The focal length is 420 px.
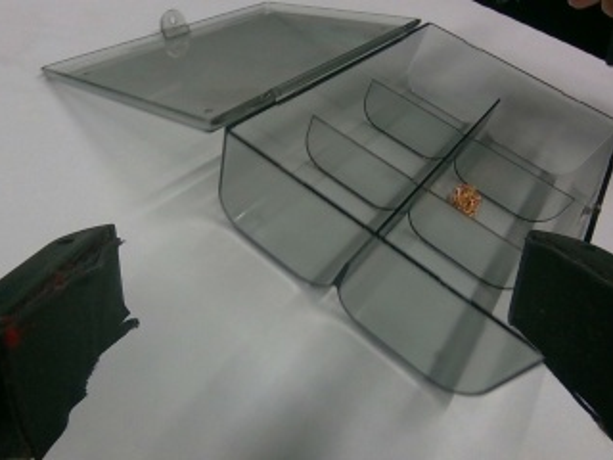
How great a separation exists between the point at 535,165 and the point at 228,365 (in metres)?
0.227

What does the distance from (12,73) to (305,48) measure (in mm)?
180

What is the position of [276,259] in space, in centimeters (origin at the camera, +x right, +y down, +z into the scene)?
(-1.2, 1.2, 17.0)

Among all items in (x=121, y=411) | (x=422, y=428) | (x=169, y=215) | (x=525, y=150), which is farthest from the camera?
(x=525, y=150)

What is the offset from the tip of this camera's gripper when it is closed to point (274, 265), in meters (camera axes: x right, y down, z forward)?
(-0.015, 0.007, 0.054)

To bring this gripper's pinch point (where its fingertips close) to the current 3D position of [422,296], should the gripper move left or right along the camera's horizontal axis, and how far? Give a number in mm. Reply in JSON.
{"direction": "right", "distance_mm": 34}

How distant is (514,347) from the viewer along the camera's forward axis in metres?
0.120

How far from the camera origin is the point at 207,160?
197mm

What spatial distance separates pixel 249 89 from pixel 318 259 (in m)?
0.135

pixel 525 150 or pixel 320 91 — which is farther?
pixel 525 150

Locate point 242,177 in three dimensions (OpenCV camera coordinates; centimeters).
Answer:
(-2.4, -1.9, 15.1)

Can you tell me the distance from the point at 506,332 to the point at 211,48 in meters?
0.236

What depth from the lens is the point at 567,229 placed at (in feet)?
0.619

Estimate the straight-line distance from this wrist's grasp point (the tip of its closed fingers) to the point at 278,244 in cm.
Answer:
5.0

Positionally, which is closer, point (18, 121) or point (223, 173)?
point (223, 173)

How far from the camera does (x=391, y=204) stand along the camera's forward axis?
0.208m

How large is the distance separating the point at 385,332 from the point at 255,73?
0.178 m

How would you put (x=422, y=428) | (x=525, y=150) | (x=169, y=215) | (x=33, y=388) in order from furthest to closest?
(x=525, y=150), (x=169, y=215), (x=422, y=428), (x=33, y=388)

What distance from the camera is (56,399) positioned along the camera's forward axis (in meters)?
0.065

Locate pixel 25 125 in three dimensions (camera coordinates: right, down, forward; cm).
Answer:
(-12.9, -4.8, 18.1)

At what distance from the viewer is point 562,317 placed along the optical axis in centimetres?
7.1

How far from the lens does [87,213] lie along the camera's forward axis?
0.160 metres

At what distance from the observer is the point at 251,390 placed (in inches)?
5.28

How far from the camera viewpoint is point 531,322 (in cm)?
7.8

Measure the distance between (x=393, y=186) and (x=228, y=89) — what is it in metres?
0.109

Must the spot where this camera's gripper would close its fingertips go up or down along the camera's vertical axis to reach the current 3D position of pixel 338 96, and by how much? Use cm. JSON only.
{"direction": "up", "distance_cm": 7.4}

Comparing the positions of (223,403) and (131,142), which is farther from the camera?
(131,142)
